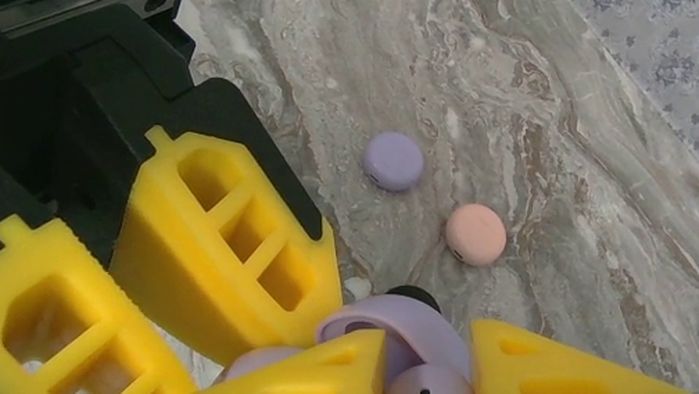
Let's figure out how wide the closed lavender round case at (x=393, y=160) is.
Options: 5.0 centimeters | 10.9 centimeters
5.0 centimeters
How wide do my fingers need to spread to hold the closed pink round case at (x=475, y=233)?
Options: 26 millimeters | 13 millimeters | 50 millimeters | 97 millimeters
50 millimeters
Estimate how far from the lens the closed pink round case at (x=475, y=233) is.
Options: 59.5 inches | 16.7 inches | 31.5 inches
16.7 inches
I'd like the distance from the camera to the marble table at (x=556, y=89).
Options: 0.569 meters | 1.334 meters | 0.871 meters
0.569 meters
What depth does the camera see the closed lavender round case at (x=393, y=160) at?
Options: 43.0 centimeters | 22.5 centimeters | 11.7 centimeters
43.0 centimeters
